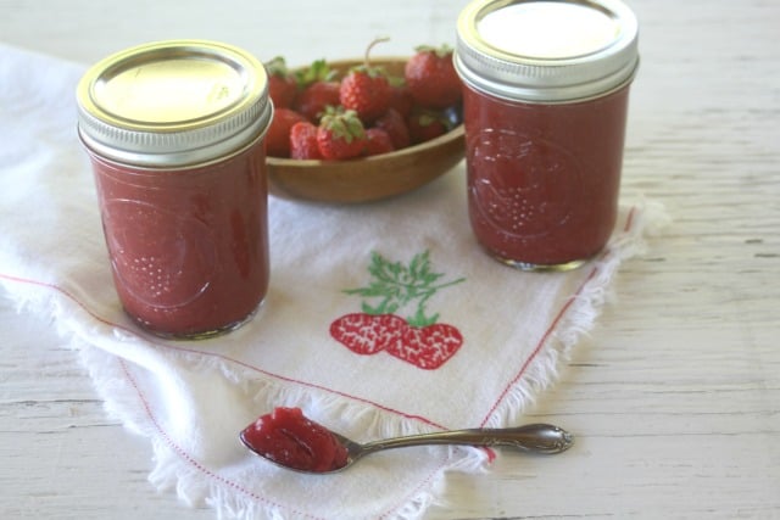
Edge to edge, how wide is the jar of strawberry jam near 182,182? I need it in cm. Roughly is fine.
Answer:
7 cm, roughly.
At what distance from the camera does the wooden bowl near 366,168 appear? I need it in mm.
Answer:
It's roughly 782 mm from the lens.
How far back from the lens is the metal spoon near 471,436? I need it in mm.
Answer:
About 683 mm.
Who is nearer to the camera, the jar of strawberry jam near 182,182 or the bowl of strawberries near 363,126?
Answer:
The jar of strawberry jam is the nearer one.
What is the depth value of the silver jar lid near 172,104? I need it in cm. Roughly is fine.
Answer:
Approximately 70 cm.
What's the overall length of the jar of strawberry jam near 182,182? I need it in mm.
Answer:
I make the jar of strawberry jam near 182,182 about 118 mm.
